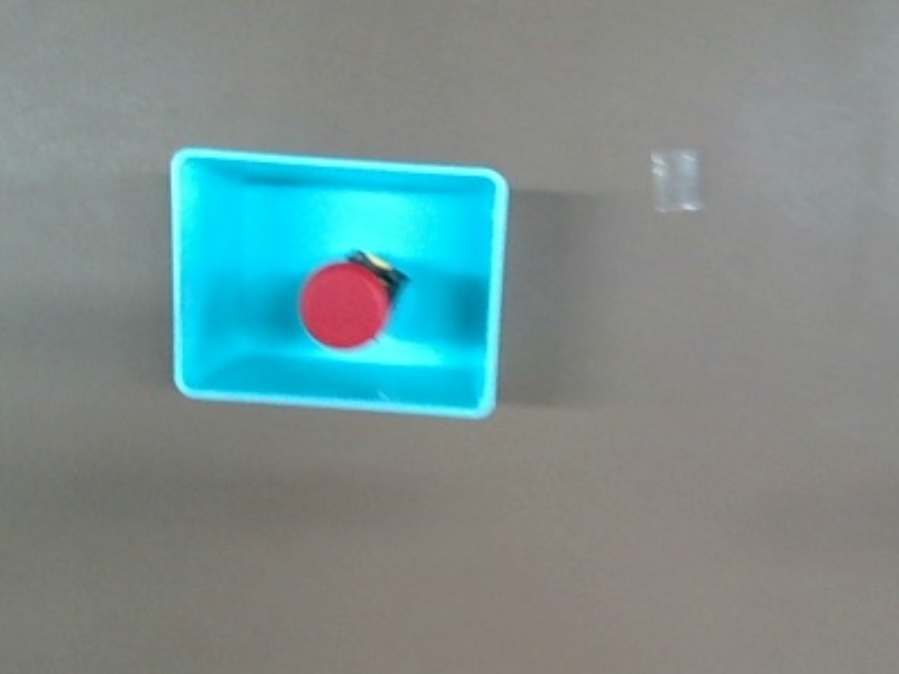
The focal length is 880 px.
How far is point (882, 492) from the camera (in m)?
0.475
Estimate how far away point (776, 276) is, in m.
0.450
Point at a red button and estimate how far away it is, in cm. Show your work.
Location: (343, 303)
Opposite edges: (300, 305), (390, 305)
Size in pixels = 390 - 300 = 90 px
Real size ≈ 3.9 cm
Depth = focal length · real size / size in pixels = 880 · 3.9 / 90 = 38.1 cm
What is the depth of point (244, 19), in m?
0.425
